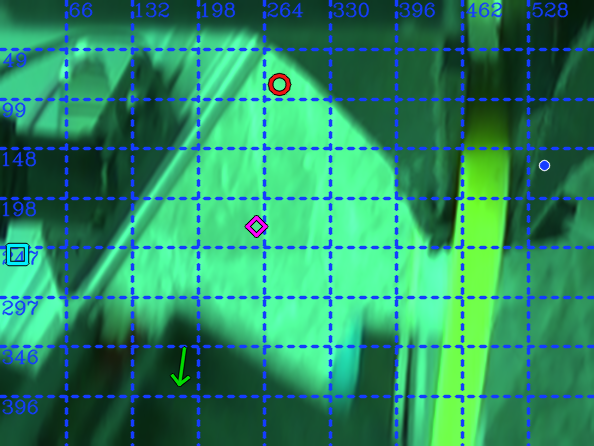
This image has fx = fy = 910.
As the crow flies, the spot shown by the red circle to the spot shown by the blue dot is sixteen inches.
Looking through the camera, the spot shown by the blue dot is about four inches away.
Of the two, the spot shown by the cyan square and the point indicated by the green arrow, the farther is the spot shown by the cyan square.
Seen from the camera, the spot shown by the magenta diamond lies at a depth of twenty-one inches.
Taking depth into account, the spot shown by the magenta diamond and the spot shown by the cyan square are fourteen inches apart.
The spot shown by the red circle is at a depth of twenty inches.
